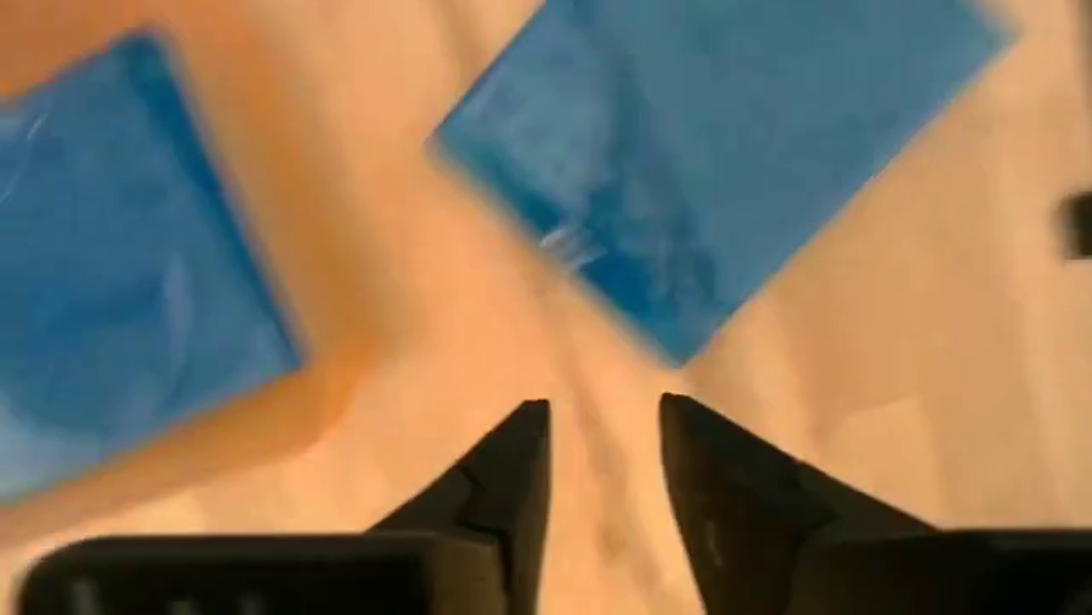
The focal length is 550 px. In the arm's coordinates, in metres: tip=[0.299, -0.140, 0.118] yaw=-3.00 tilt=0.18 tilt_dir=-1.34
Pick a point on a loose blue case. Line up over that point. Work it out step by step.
Loose blue case: pixel (734, 154)
Going straight down, the gripper lands at: (581, 311)
Gap right in the image ~ 0.055 m
Gap up in the image ~ 0.062 m
Image right, in the arm's axes = (cos(yaw), sin(yaw)) = (cos(-3.00), sin(-3.00)) = (-0.990, -0.141)
Image up, in the arm's axes = (-sin(yaw), cos(yaw)) = (0.141, -0.990)
Move = gap right * image right + gap up * image up = 0.055 * (-0.990, -0.141) + 0.062 * (0.141, -0.990) = (-0.046, -0.069) m
Target = tip + move = (0.299, -0.140) + (-0.046, -0.069) = (0.253, -0.209) m
Length of the move = sqrt((-0.046)**2 + (-0.069)**2) = 0.083 m
Lined up before the move (within 0.02 m)? 0.083 >= 0.02, so no
